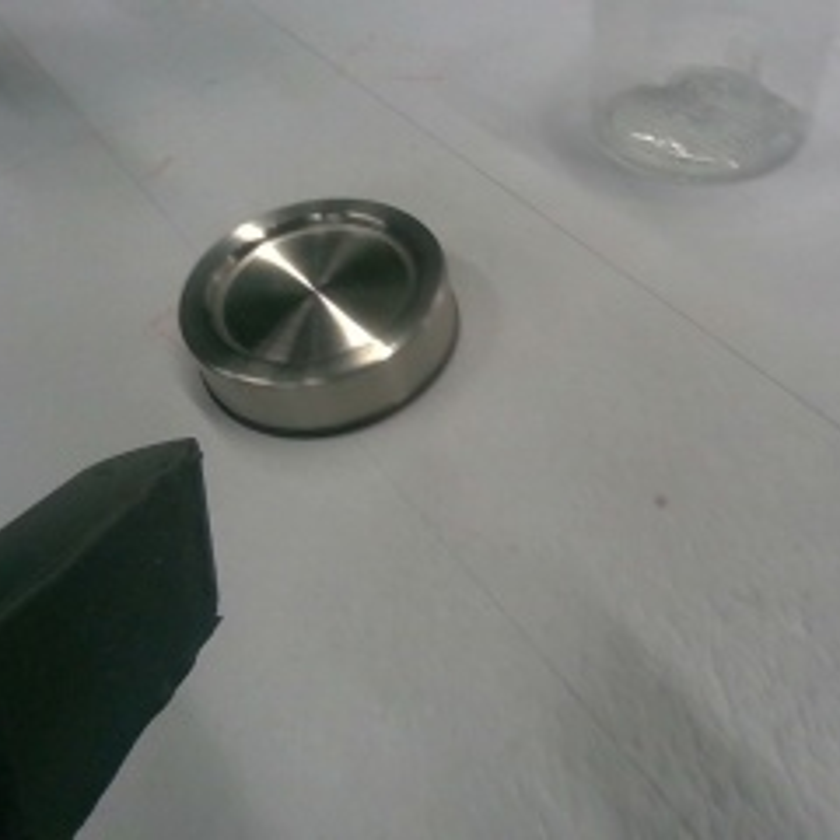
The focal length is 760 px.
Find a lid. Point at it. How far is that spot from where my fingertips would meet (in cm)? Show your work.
Where the fingertips would meet: at (577, 463), depth ≈ 11.2 cm
Lid: at (320, 313), depth ≈ 19.7 cm
Forward = object depth - fingertip depth = 19.7 - 11.2 = 8.5 cm
Right of the fingertips ≈ -6.0 cm
Down from the fingertips ≈ -3.4 cm
Straight-line distance = √(forward² + right² + down²) = √(8.5² + (-6.0)² + (-3.4)²) = 10.9 cm
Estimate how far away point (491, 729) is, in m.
0.150
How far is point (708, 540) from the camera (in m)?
0.172
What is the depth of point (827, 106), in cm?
27.0
